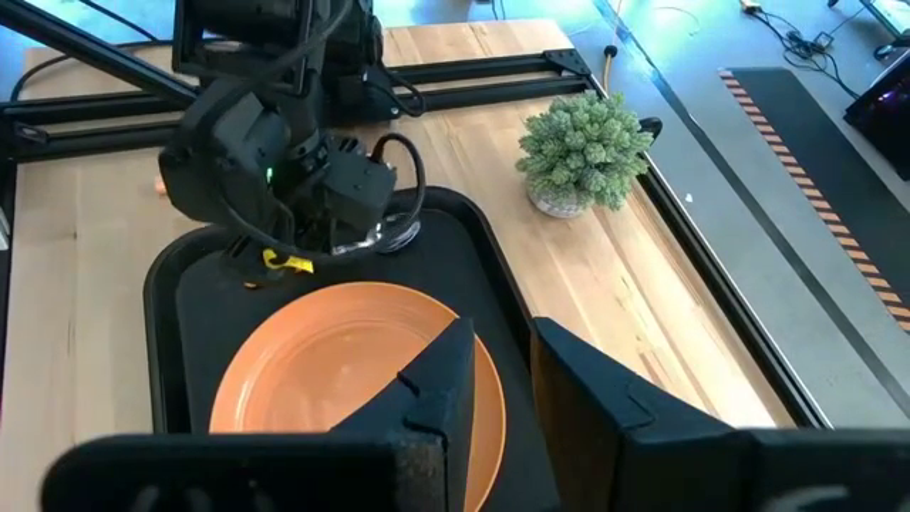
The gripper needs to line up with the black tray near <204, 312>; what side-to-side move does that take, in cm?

26.7 cm to the left

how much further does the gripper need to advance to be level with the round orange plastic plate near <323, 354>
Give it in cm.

28.7 cm

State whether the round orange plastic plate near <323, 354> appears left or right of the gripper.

left

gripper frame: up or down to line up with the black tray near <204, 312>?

down

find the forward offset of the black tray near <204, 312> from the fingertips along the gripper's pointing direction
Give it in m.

0.306 m

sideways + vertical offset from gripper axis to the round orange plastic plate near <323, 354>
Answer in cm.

14.7 cm to the left, 18.9 cm down

